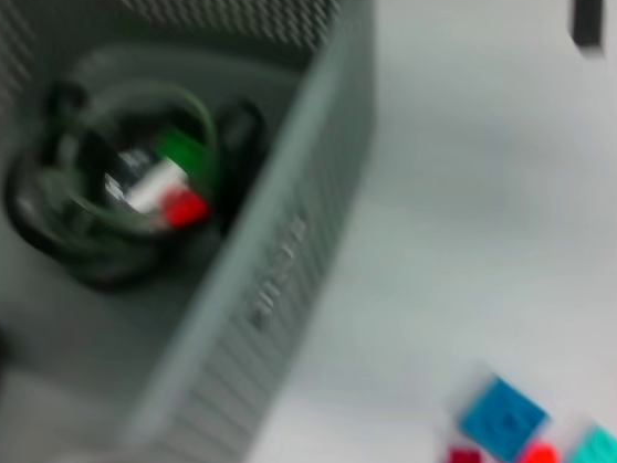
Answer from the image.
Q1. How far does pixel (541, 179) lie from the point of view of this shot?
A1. ~398 mm.

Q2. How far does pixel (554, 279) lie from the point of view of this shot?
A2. ~369 mm.

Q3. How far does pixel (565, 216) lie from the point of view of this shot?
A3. ~385 mm.

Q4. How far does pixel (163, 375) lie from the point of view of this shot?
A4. ~211 mm.

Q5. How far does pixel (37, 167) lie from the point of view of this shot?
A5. ~334 mm.

